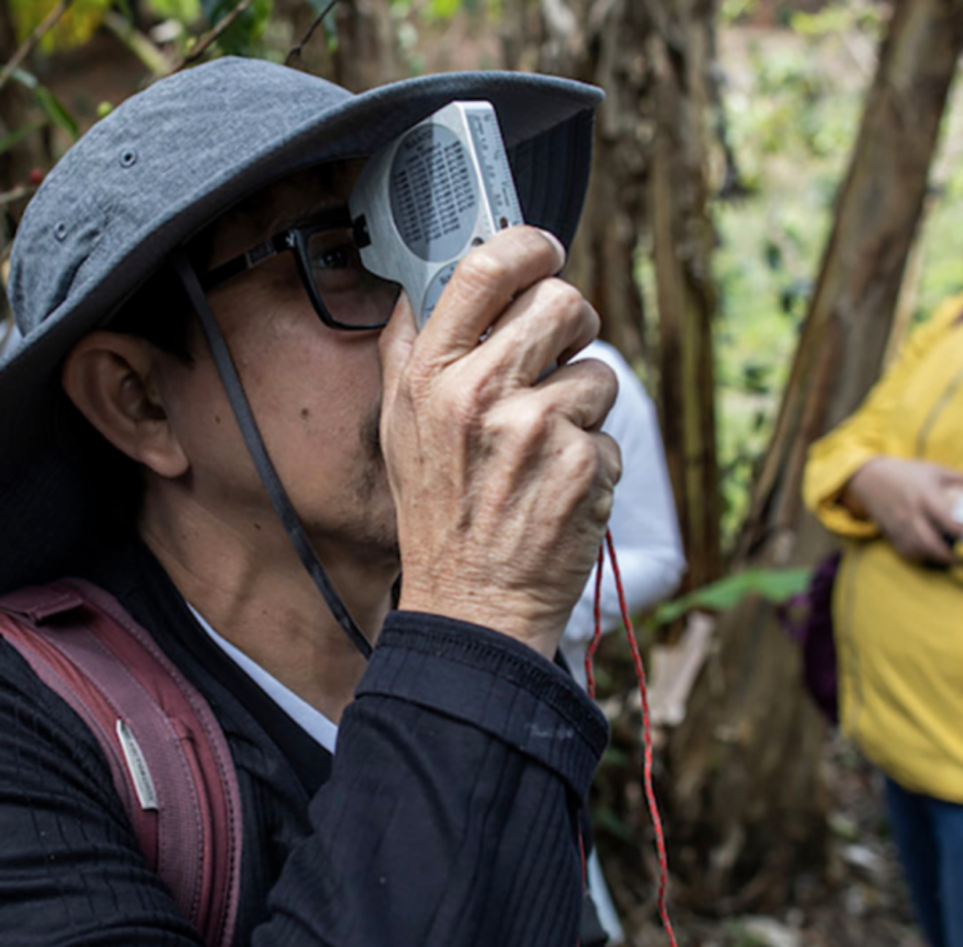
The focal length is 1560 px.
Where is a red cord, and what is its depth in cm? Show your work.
Pixel: (597, 626)
Opposite edges: (589, 695), (602, 546)
Size in pixels = √((602 - 589)² + (695 - 546)²) = 150 px
Real size ≈ 5.1 cm
Depth = focal length · real size / size in pixels = 1560 · 5.1 / 150 = 53.0 cm
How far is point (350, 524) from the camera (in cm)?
55.6
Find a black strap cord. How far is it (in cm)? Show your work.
Pixel: (260, 455)
Opposite edges: (174, 252), (366, 657)
Size in pixels = √((366 - 174)² + (657 - 252)²) = 448 px
Real size ≈ 15.6 cm
Depth = focal length · real size / size in pixels = 1560 · 15.6 / 448 = 54.3 cm
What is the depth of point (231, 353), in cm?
55.2
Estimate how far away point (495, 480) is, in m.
0.471
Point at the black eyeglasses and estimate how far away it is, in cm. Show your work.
Pixel: (325, 272)
Opposite edges: (252, 247), (397, 300)
Size in pixels = √((397 - 252)² + (300 - 247)²) = 154 px
Real size ≈ 5.4 cm
Depth = focal length · real size / size in pixels = 1560 · 5.4 / 154 = 54.7 cm
